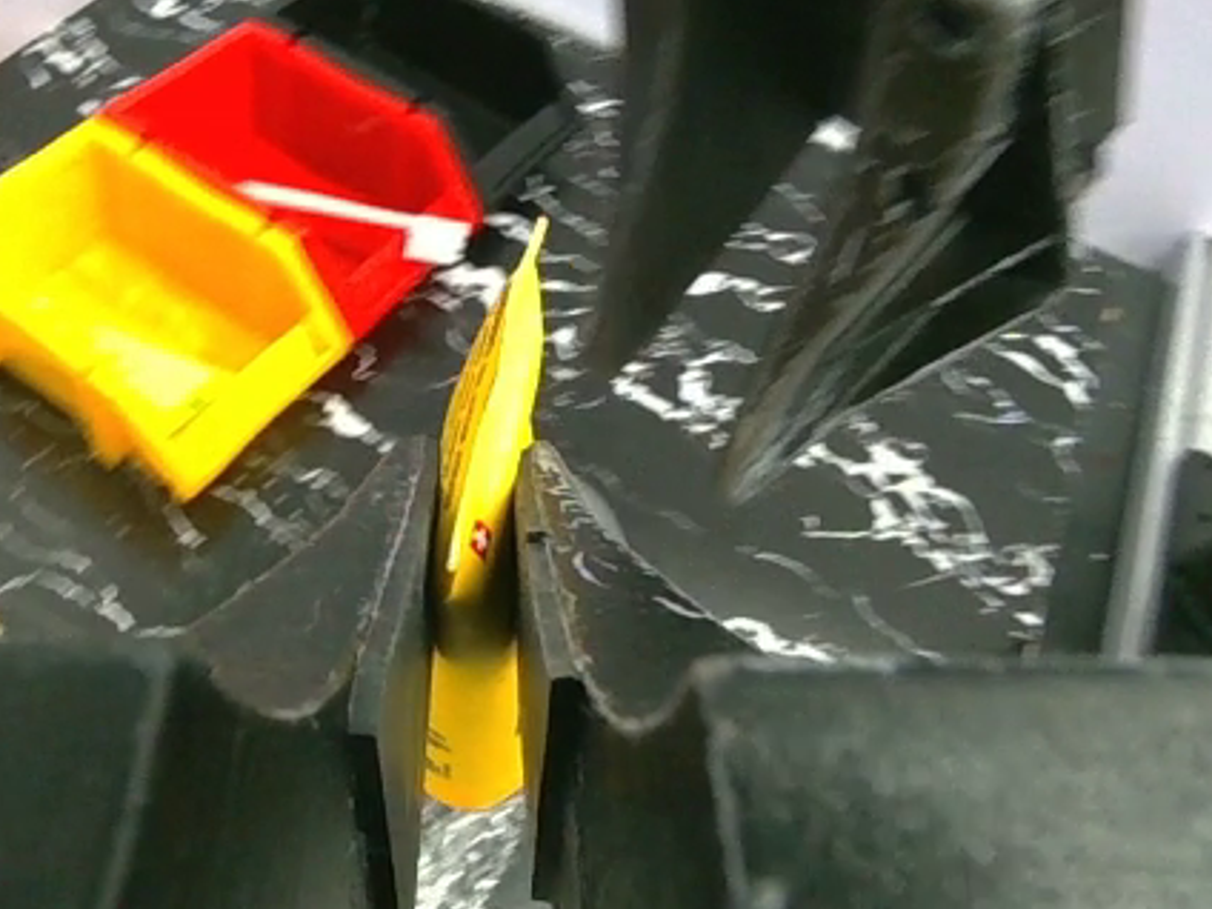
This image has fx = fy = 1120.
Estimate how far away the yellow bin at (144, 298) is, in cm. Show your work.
True size ≈ 18.5 cm
Opposite edges: (8, 170), (257, 430)
Size in pixels = √((257 − 8)² + (430 − 170)²) = 360 px
Depth = focal length × true size ÷ size in pixels = 1120 × 18.5 ÷ 360 = 57.6 cm
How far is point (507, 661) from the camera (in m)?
0.13
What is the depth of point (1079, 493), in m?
0.62
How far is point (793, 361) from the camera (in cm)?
20.5
